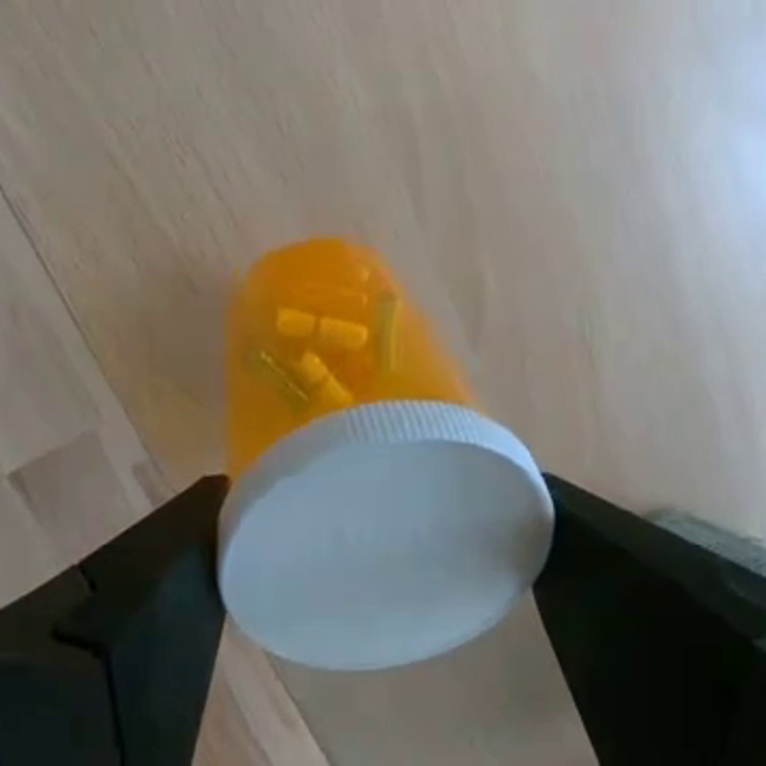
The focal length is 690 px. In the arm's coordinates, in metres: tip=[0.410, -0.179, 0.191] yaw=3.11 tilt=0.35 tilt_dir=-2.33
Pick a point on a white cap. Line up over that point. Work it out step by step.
White cap: pixel (386, 522)
Spot straight below the gripper: (390, 500)
Gap right in the image ~ -0.008 m
Gap up in the image ~ 0.003 m
Image right, in the arm's axes = (cos(yaw), sin(yaw)) = (cos(3.11), sin(3.11)) = (-1.000, 0.032)
Image up, in the arm's axes = (-sin(yaw), cos(yaw)) = (-0.032, -1.000)
Move = gap right * image right + gap up * image up = -0.008 * (-1.000, 0.032) + 0.003 * (-0.032, -1.000) = (0.008, -0.003) m
Target = tip + move = (0.410, -0.179) + (0.008, -0.003) = (0.418, -0.182) m
Distance to move = sqrt(0.008**2 + (-0.003)**2) = 0.009 m
Lined up before moving (within 0.02 m)? 0.009 < 0.02, so yes
